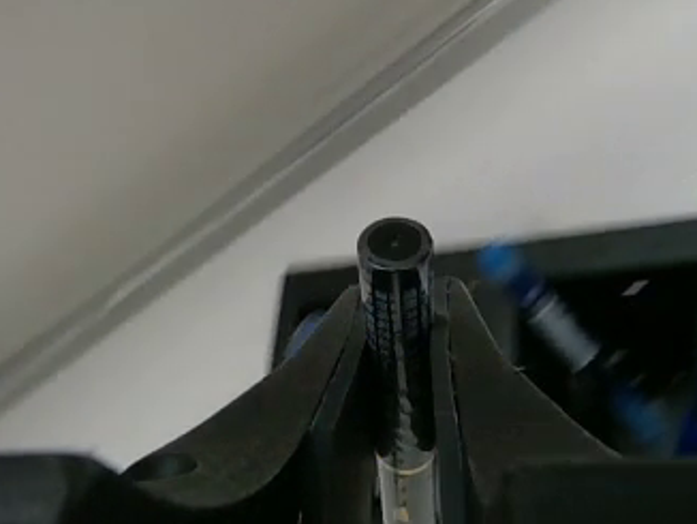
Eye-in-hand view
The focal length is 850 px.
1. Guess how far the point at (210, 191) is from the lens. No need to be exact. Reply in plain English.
The point at (210, 191) appears at a camera distance of 0.58 m.
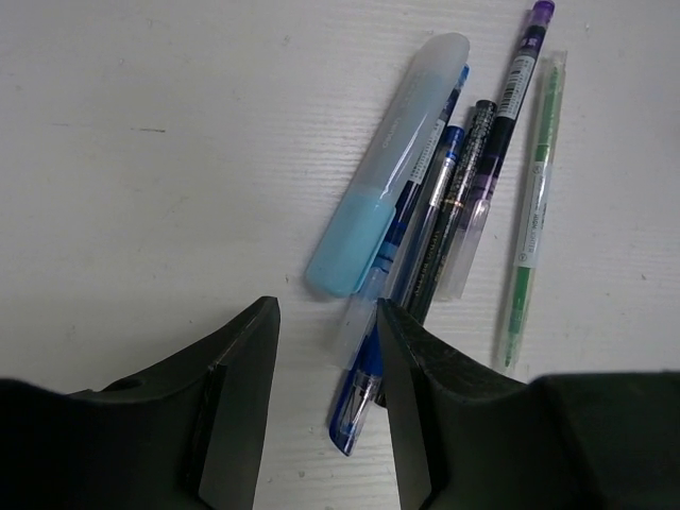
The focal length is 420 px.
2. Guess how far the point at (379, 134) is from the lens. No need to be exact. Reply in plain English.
The point at (379, 134) appears at a camera distance of 0.17 m.
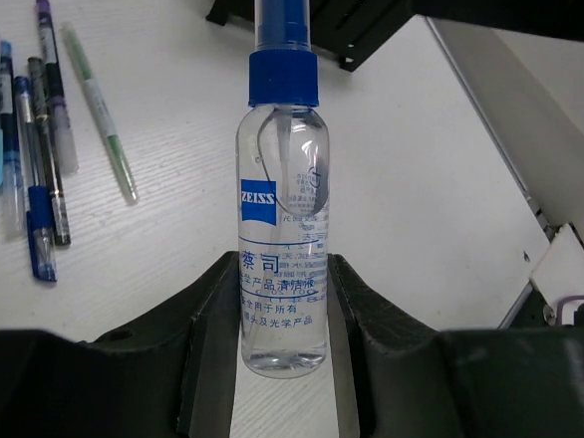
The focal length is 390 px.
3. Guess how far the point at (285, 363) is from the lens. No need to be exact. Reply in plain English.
The point at (285, 363) appears at a camera distance of 0.13 m.
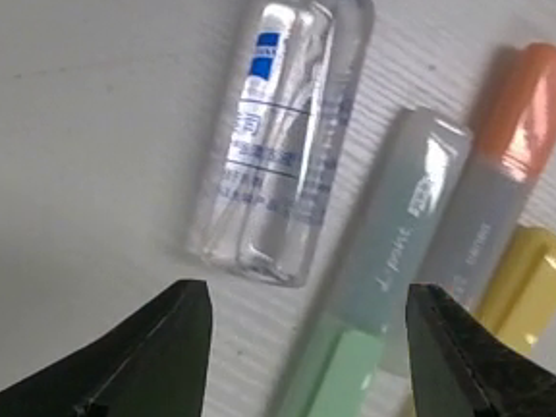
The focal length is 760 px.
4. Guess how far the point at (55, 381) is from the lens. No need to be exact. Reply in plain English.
The point at (55, 381) appears at a camera distance of 0.10 m.
